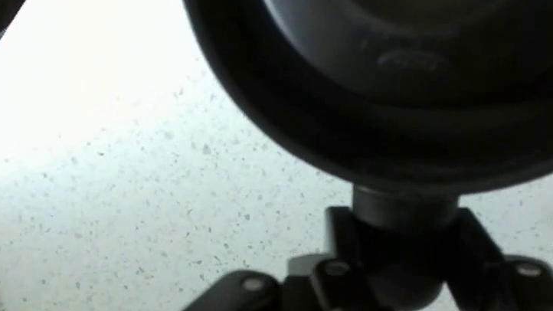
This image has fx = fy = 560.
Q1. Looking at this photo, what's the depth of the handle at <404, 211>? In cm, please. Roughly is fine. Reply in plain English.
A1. It's about 15 centimeters away.

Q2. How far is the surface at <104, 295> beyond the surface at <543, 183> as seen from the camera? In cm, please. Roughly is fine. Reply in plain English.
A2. The surface at <104, 295> is farther by 9 centimeters.

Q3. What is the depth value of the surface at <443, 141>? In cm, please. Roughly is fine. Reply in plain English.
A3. 14 centimeters, roughly.

